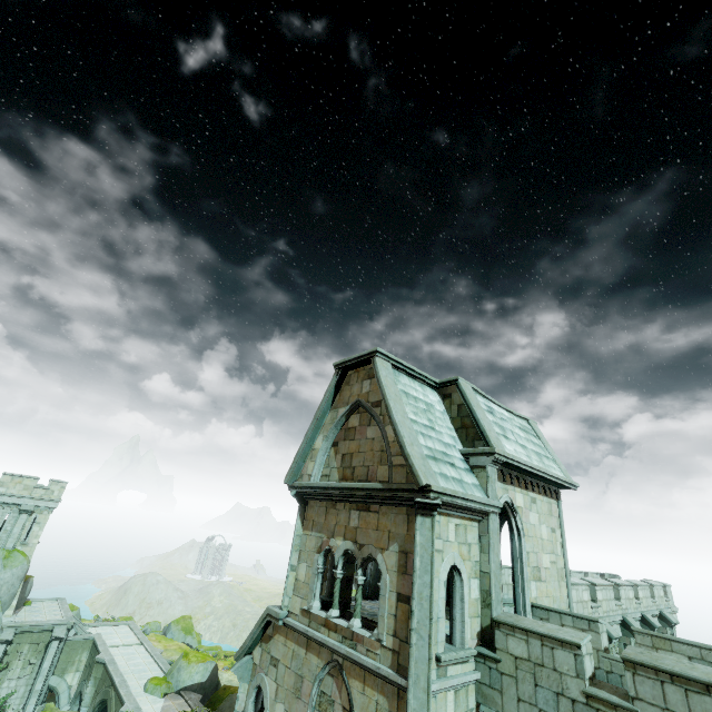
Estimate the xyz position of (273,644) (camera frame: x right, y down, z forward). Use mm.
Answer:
(-2737, 9535, 11758)

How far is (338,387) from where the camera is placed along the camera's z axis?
13711 millimetres

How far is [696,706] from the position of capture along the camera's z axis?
21.1ft

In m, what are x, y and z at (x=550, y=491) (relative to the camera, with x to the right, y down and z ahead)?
(8.06, 5.61, 14.77)

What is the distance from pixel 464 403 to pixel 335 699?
9337mm

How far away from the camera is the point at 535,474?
1310cm

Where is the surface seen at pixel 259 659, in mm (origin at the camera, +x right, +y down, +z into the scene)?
(-3235, 10192, 11969)

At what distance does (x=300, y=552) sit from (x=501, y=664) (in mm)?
6651

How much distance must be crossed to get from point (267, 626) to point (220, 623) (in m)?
80.3

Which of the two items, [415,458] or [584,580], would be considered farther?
[584,580]

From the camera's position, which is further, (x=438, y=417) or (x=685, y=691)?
(x=438, y=417)

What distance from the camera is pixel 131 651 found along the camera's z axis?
3072 cm

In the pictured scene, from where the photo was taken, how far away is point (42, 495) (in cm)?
3231

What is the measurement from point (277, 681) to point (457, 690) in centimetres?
578

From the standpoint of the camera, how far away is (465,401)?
13016 millimetres

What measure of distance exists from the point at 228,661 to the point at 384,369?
167 ft

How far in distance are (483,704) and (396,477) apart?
569 centimetres

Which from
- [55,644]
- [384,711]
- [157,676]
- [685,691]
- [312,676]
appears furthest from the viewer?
[55,644]

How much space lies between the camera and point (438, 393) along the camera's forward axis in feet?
46.7

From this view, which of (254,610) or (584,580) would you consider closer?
(584,580)

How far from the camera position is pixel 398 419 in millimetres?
10445

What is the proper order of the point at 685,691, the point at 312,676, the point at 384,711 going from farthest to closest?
1. the point at 312,676
2. the point at 384,711
3. the point at 685,691

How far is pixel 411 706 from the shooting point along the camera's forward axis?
25.2 ft
